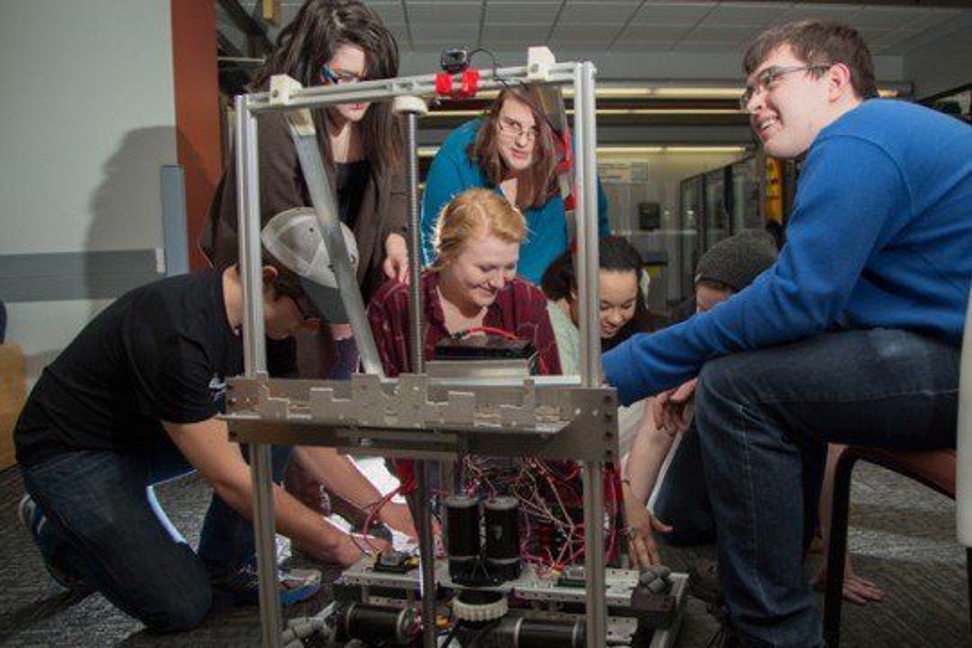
Query: 20 cm of clearance, enough for the sneaker at (x=251, y=585)?
Result: yep
Query: quick check: the jeans at (x=135, y=533) or the gray baseball cap closer to cam? Use a full sentence.
Result: Out of the jeans at (x=135, y=533) and the gray baseball cap, closest to the camera is the gray baseball cap.
Query: How long is the eyeglasses at (x=771, y=80) from one end to the other, in centimeters? Use a full sentence.
Result: Lengthwise, the eyeglasses at (x=771, y=80) comes in at around 17 cm.
Query: Can you measure the jeans at (x=135, y=533) to the gray baseball cap at (x=310, y=258), in centimeters? Use a full sentence.
Result: Going straight from the jeans at (x=135, y=533) to the gray baseball cap at (x=310, y=258) covers 76 cm.
Query: Depth-wise, which is further back, the sneaker at (x=251, y=585) or the eyeglasses at (x=771, y=80)? Use a full sentence.
Result: Comparing how far the sneaker at (x=251, y=585) and the eyeglasses at (x=771, y=80) are from the camera, the farther is the sneaker.
